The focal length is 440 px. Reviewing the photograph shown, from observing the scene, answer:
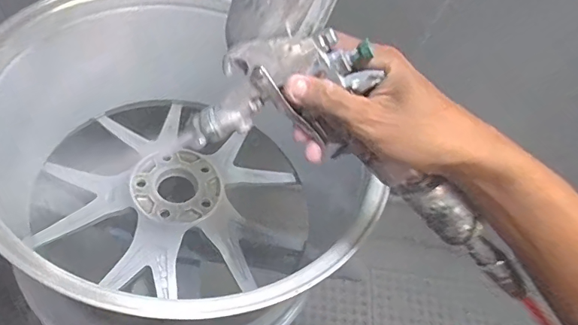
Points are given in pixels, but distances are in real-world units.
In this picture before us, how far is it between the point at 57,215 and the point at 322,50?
2.061 feet

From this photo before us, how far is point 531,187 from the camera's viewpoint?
0.326 metres

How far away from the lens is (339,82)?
324 mm

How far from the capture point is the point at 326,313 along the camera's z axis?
1.478 meters

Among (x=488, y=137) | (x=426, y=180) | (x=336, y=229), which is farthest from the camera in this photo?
(x=336, y=229)

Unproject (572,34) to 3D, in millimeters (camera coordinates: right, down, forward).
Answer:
(188, -85, 339)

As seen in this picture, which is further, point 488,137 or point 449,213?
point 449,213

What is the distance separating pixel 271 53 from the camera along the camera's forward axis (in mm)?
323

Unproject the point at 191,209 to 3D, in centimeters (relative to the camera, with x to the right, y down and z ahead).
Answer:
(-15.3, 7.3, 66.4)

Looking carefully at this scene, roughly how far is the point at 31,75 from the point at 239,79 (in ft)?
1.609

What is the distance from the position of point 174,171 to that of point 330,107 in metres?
0.446

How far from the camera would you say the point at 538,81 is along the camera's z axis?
414 millimetres

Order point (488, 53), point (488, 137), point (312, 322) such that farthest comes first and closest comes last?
1. point (312, 322)
2. point (488, 53)
3. point (488, 137)

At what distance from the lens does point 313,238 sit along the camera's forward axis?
2.491ft

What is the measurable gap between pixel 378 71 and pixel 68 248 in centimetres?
111.9

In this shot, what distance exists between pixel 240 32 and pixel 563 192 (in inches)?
10.05

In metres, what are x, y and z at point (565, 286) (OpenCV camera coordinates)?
(0.205, 0.095, 0.360)

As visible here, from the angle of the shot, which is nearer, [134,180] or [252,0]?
[252,0]

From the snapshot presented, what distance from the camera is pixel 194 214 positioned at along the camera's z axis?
66.3 cm

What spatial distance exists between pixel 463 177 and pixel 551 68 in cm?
12.8

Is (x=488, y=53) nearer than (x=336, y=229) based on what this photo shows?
Yes

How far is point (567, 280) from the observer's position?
1.173 ft

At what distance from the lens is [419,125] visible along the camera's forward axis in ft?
1.029
